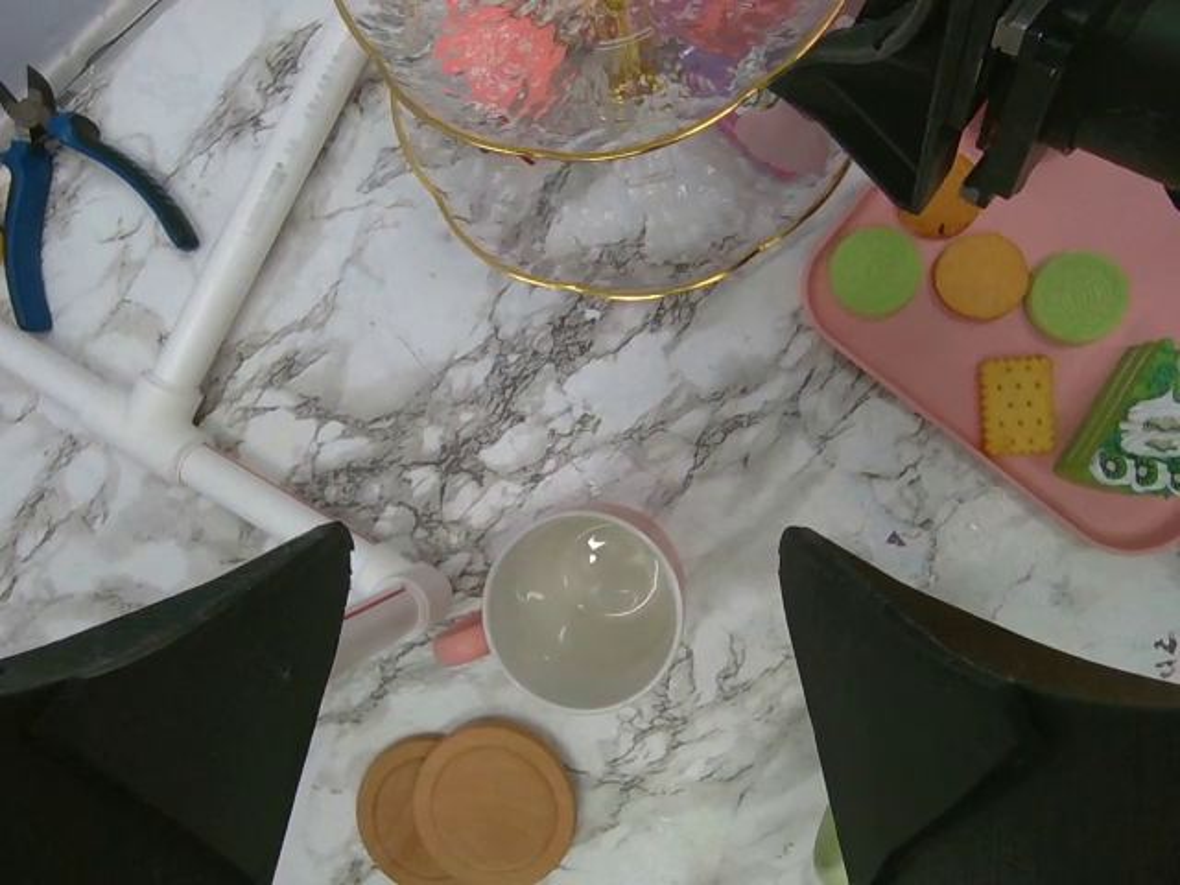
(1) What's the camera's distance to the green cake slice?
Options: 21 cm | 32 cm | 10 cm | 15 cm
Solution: 32 cm
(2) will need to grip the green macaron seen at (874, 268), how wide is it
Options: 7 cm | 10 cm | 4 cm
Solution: 4 cm
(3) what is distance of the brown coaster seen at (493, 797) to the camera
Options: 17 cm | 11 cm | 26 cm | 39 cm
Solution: 39 cm
